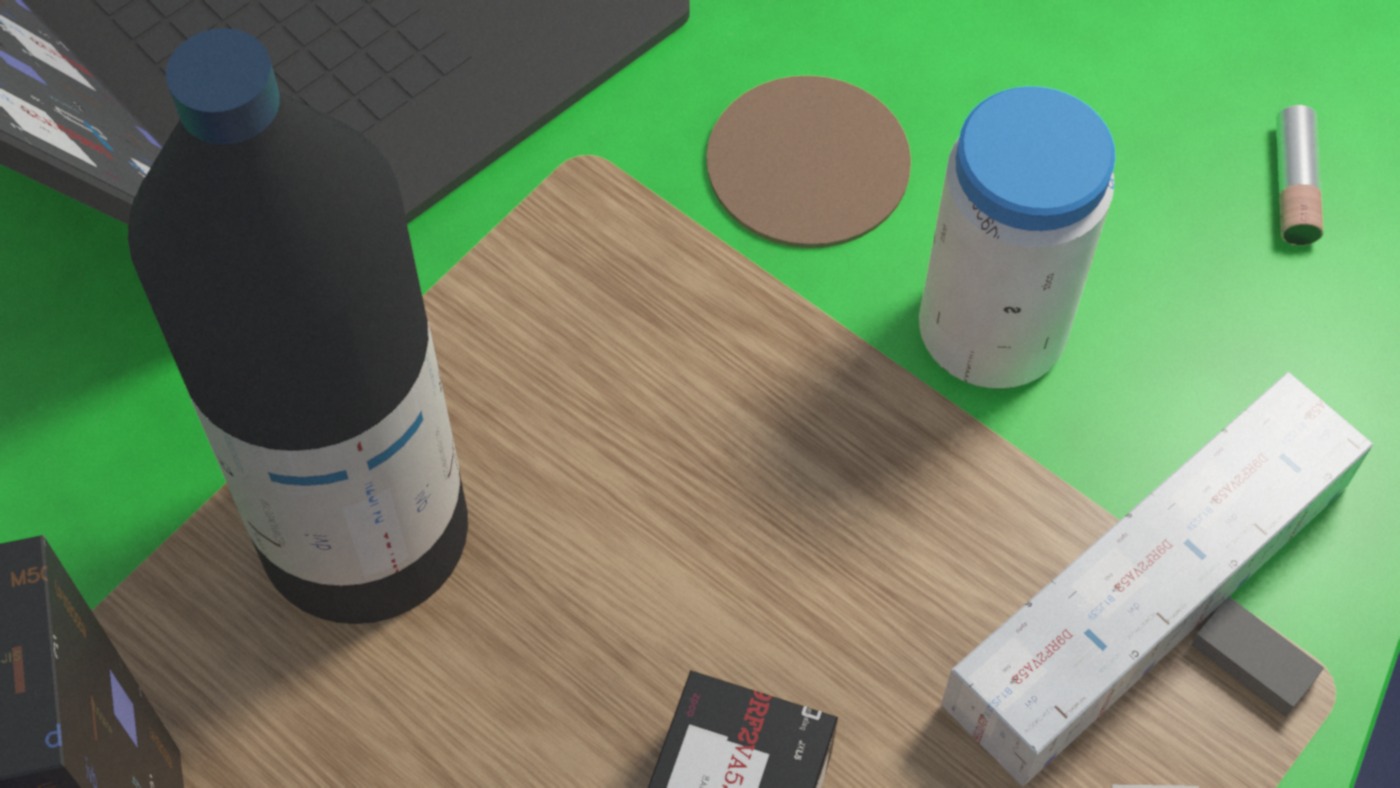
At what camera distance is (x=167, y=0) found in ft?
3.295

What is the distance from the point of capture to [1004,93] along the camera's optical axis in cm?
82.6

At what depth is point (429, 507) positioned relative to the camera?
81.5 cm

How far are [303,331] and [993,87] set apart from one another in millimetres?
442

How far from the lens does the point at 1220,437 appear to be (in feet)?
2.836

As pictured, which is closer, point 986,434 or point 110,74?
point 986,434

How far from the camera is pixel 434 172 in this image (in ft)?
3.147

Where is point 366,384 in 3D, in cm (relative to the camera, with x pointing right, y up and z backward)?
(-11.1, 0.3, -71.0)

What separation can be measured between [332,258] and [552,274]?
29.3 cm

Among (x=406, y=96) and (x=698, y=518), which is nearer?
(x=698, y=518)

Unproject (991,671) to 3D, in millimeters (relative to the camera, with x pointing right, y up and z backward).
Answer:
(112, -106, -815)

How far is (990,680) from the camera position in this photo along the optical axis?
0.814 meters

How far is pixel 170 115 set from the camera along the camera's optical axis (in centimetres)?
97.4

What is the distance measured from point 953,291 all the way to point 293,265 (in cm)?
31.4

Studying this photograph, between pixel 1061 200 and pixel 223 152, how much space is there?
32.9 cm

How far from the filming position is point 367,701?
33.47 inches

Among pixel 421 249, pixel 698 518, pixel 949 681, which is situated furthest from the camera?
pixel 421 249
